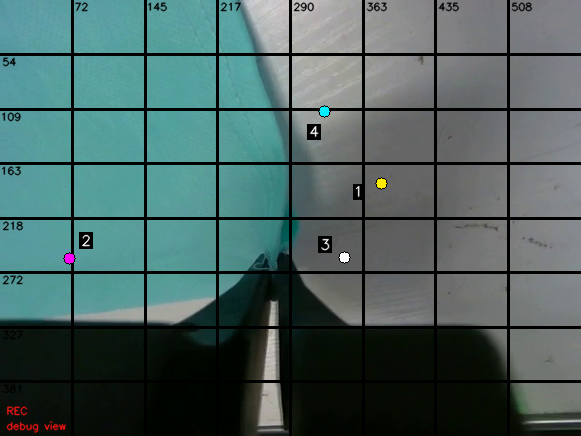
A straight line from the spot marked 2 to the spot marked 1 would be 163 mm long.
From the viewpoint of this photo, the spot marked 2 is 185 mm away.
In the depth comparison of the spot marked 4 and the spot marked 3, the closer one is the spot marked 4.
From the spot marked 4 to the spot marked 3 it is 64 mm.
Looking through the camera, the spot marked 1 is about 129 mm away.
